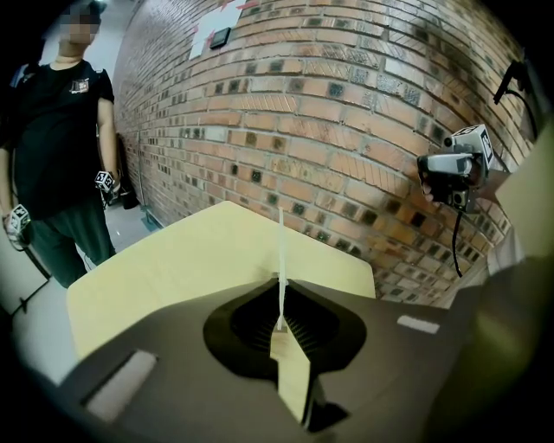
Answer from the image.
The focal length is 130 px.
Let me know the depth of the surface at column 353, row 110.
Around 24.5 centimetres.
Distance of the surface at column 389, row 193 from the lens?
Around 29.1 centimetres.
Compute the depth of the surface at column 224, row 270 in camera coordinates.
Around 26.8 centimetres.
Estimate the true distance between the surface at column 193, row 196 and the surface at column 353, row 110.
Around 78.4 centimetres.
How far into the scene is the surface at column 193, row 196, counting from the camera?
Around 64.0 centimetres.
